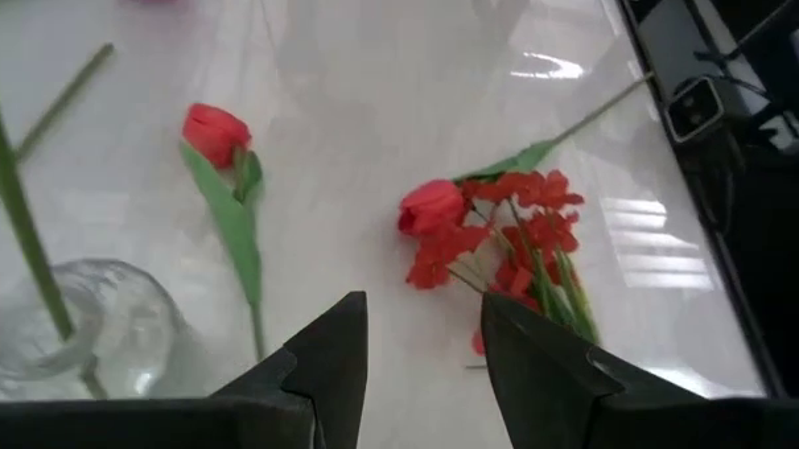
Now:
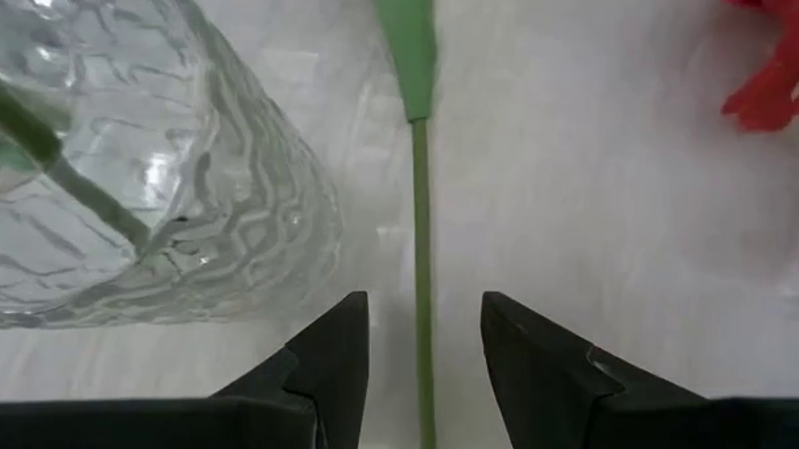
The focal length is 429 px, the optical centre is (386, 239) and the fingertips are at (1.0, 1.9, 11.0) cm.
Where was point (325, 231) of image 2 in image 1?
[194, 358]
